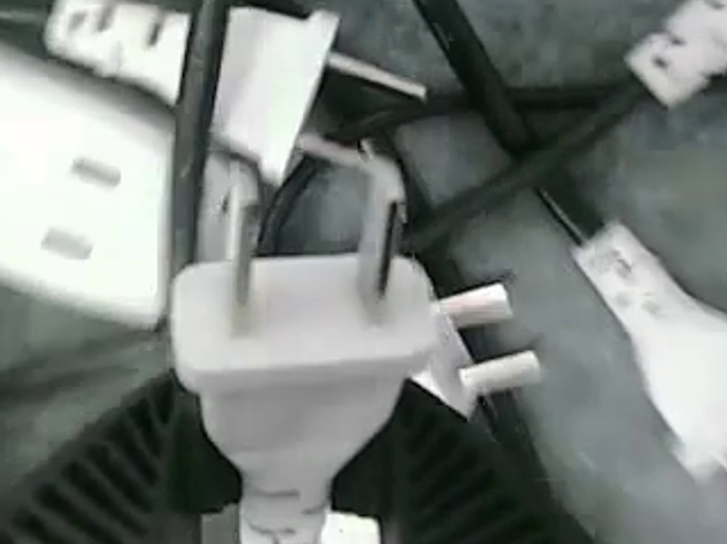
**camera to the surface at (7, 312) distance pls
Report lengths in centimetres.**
19.6

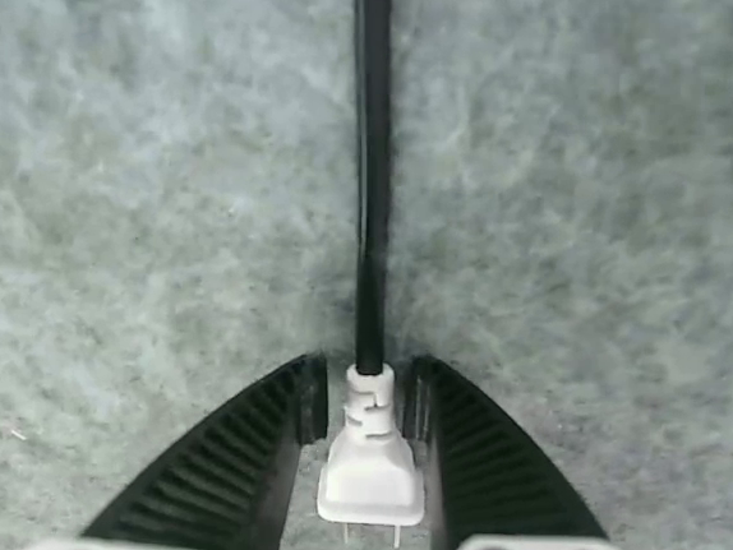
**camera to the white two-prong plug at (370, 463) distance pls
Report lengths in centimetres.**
12.7

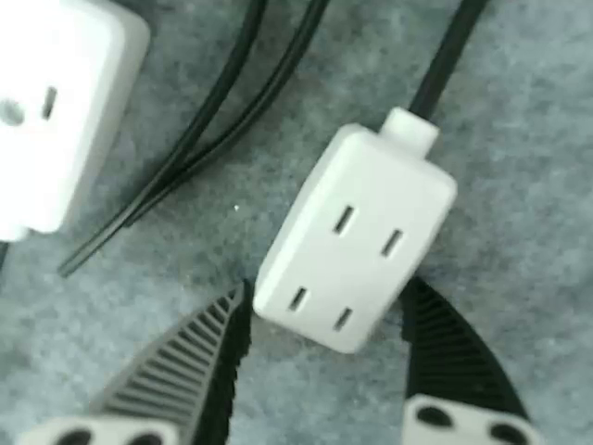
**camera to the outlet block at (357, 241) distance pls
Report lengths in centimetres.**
9.8

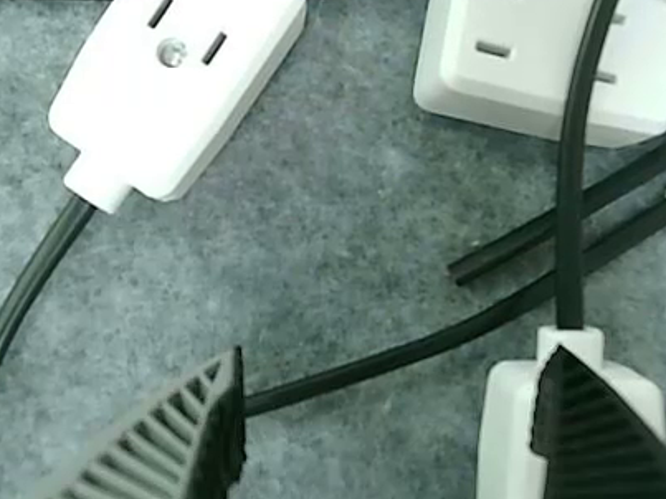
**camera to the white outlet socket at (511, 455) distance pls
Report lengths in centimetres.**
11.9

